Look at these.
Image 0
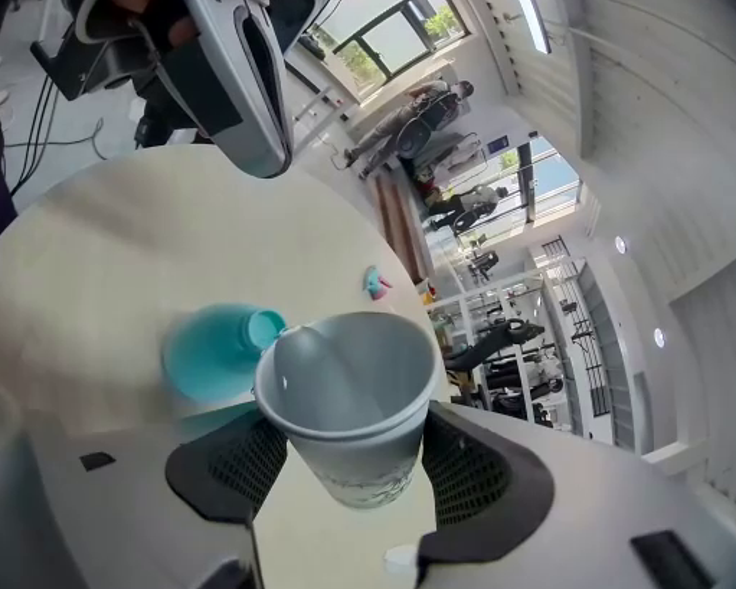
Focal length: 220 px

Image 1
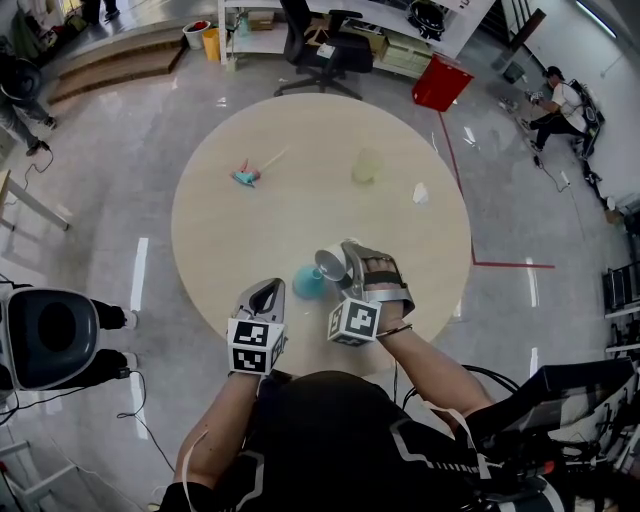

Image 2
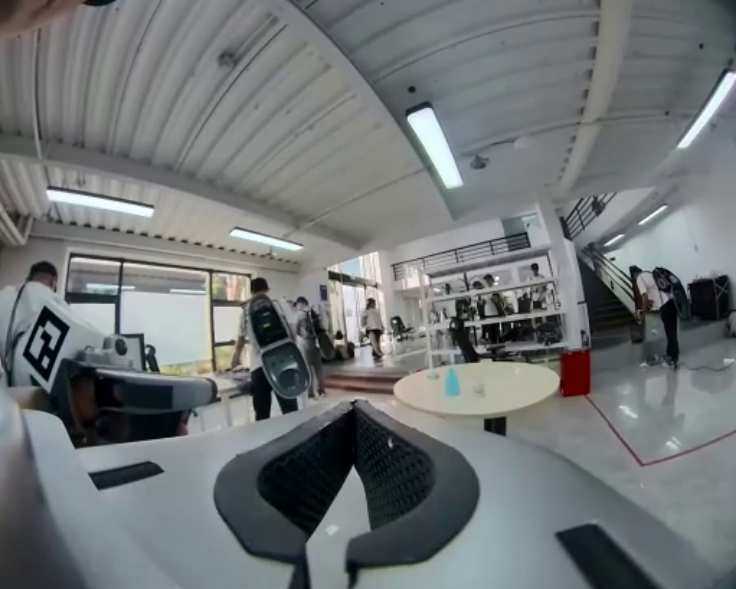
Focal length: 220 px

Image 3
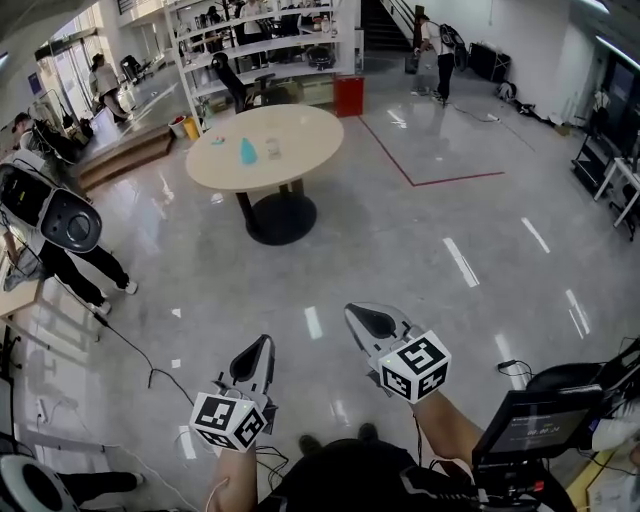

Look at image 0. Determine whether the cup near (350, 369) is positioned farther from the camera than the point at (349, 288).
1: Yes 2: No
2
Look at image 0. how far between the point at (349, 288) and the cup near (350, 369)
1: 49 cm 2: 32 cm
2
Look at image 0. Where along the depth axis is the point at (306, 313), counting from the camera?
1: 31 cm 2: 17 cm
1
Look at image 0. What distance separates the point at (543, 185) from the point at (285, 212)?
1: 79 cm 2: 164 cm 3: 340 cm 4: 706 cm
4
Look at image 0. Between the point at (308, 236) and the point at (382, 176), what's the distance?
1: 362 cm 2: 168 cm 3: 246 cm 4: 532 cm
1
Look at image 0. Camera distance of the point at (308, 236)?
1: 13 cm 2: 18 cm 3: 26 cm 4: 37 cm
4
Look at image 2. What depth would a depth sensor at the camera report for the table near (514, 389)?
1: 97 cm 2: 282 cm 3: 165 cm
1
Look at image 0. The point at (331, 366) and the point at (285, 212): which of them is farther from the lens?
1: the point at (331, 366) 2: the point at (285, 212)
2
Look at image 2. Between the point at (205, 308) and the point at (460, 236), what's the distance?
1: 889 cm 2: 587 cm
1
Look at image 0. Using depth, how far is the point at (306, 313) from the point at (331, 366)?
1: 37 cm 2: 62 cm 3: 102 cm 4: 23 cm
4
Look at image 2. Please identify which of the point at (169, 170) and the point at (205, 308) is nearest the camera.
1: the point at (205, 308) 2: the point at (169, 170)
2
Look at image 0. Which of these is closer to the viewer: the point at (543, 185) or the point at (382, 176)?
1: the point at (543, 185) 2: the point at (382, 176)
2
